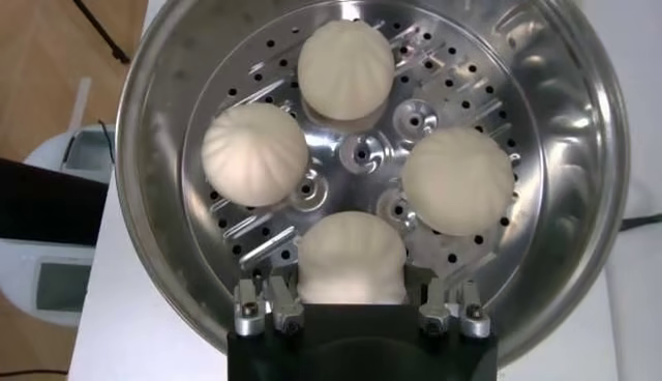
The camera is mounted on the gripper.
### At what distance from the camera does point (588, 166) appear in centimeters? Leave out the unit.
20.5

### For this image, determine the depth of point (118, 173). I need it in centimeters. Leave out the unit.
19.5

### Report the depth value at point (296, 23). I need it in centimeters. Leave out the unit.
29.3

### Can you tell me whether point (543, 199) or point (576, 110) is closer to the camera?
point (576, 110)

### Farther one, point (637, 99) or point (321, 116)?
point (637, 99)

### Straight-line distance, point (543, 199) to point (296, 23) in centimeters? Leave out the unit.
24.2

### Give an estimate of the distance between point (588, 166) and point (576, 110). I need it in centimeters. Leave out the unit.
3.6

### How much is the distance from point (637, 99) to point (321, 116) in centimeters? Leave out the unit.
37.0

